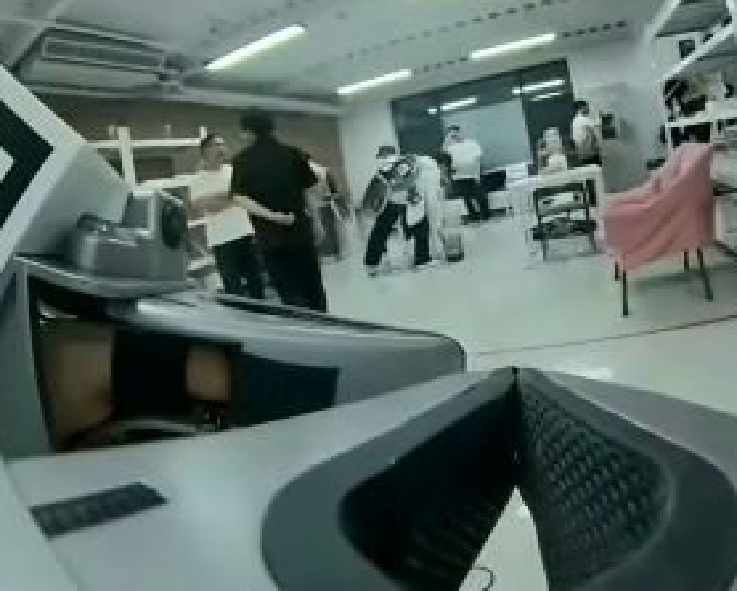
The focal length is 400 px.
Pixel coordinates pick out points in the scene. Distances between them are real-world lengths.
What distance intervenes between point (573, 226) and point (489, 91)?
2161mm

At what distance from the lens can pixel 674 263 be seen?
220.7 centimetres

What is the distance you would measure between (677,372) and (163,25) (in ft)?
15.090

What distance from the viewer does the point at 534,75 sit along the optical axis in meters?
4.167

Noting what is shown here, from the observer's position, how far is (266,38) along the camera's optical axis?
325.9cm

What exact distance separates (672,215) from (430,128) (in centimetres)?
381.6

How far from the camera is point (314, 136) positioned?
18.137 feet

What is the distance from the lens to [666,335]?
1.548 metres

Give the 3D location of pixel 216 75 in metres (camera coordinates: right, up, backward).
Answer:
(-2.048, 2.544, -4.668)

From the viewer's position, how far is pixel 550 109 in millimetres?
4193

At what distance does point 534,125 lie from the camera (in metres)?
4.271

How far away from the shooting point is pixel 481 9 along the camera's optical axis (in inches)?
145.52

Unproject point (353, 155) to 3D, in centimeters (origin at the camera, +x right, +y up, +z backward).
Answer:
(-26.8, 189.1, -544.7)

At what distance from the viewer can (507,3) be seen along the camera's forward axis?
3571mm

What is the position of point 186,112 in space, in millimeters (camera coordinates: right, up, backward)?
(-2303, 2027, -4661)
